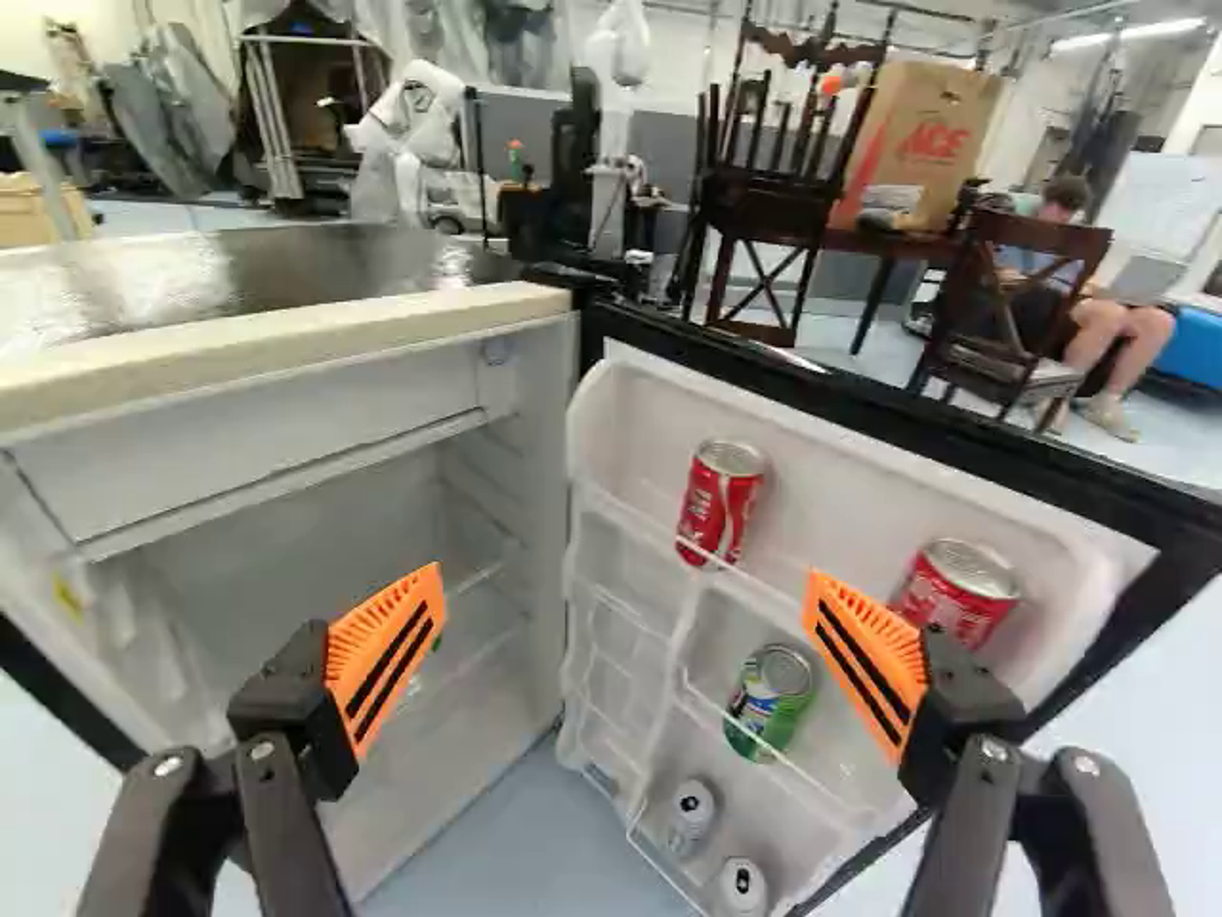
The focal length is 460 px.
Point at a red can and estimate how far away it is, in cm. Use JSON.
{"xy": [728, 469], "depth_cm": 34.7}
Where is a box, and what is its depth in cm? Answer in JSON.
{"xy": [927, 123], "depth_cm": 196.1}
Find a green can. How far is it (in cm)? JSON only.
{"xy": [774, 692], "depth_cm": 40.4}
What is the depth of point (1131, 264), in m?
2.078
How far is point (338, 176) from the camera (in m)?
4.844
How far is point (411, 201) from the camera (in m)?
2.172
